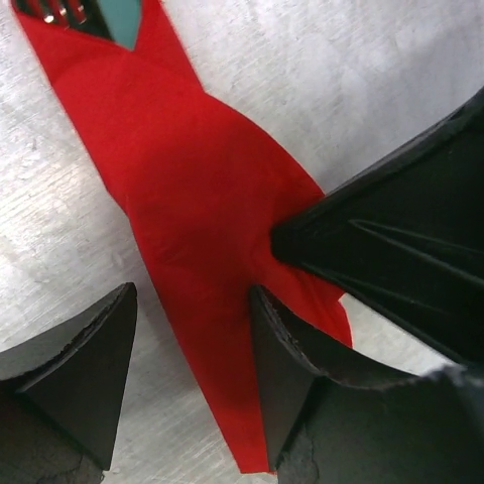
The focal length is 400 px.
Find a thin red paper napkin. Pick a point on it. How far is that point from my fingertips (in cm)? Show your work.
Where the fingertips would meet: pixel (194, 292), depth: about 14.9 cm
Thin red paper napkin: pixel (202, 184), depth: about 14.1 cm
Forward = object depth - fingertip depth = 14.1 - 14.9 = -0.8 cm
Right of the fingertips: about 0.3 cm
Down from the fingertips: about -3.9 cm
Distance = sqrt(forward^2 + right^2 + down^2) = sqrt((-0.8)^2 + 0.3^2 + (-3.9)^2) = 4.0 cm
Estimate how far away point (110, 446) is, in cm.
11.2
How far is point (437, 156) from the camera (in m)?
0.099
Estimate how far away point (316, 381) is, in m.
0.062
